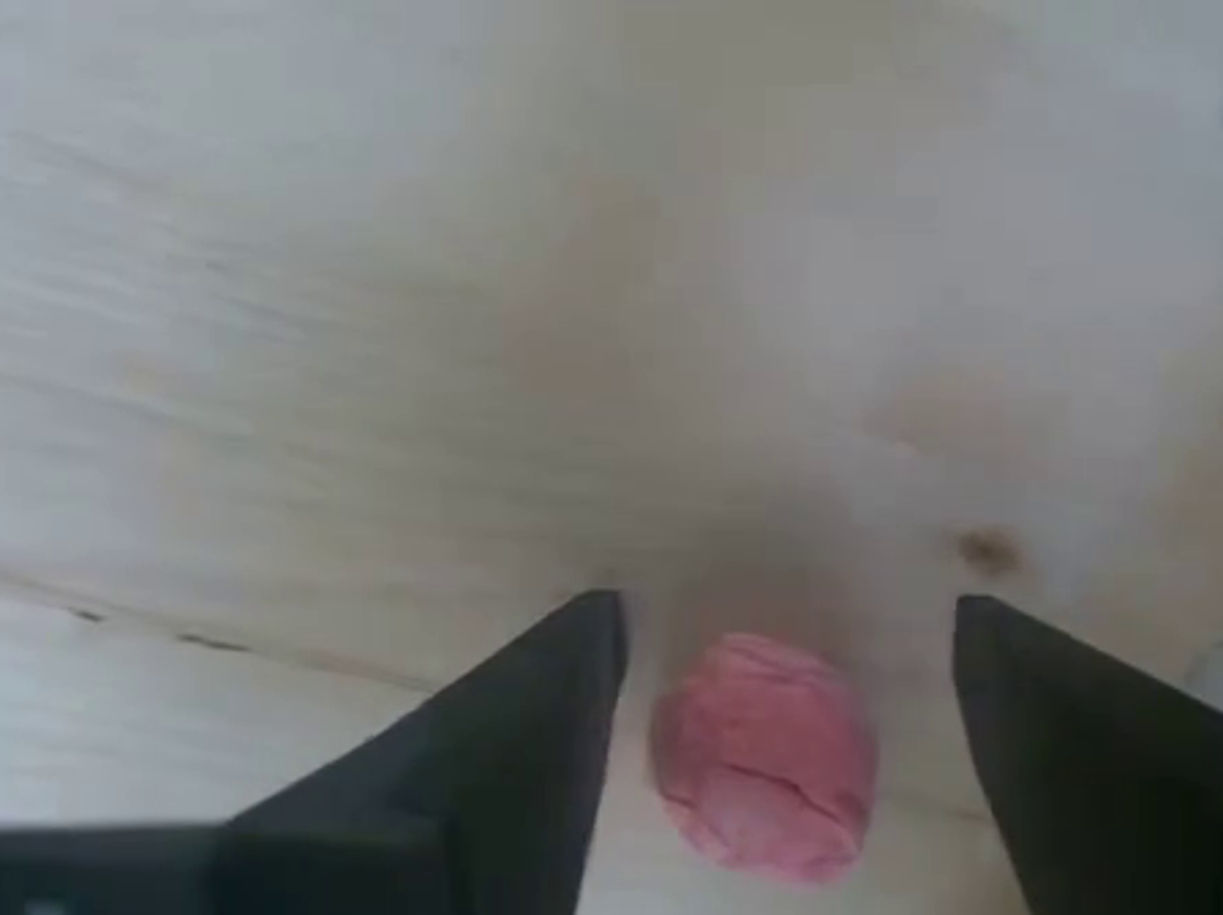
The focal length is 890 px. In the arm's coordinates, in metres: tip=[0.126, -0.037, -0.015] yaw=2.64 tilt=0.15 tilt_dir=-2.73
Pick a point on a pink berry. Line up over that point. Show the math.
Pink berry: pixel (766, 758)
Where the gripper would land: (807, 639)
Error right in the picture ≈ -0.008 m
Error up in the picture ≈ -0.004 m
Picture right, in the arm's axes = (cos(yaw), sin(yaw)) = (cos(2.64), sin(2.64)) = (-0.877, 0.481)
Picture up, in the arm's axes = (-sin(yaw), cos(yaw)) = (-0.481, -0.877)
Move = error right * picture right + error up * picture up = -0.008 * (-0.877, 0.481) + (-0.004) * (-0.481, -0.877) = (0.009, 0.000) m
Goal = tip + move = (0.126, -0.037) + (0.009, 0.000) = (0.135, -0.037) m
Length of the move = sqrt(0.009^2 + 0.000^2) = 0.009 m
Lined up to begin with (within 0.02 m)? 0.009 < 0.02, so yes
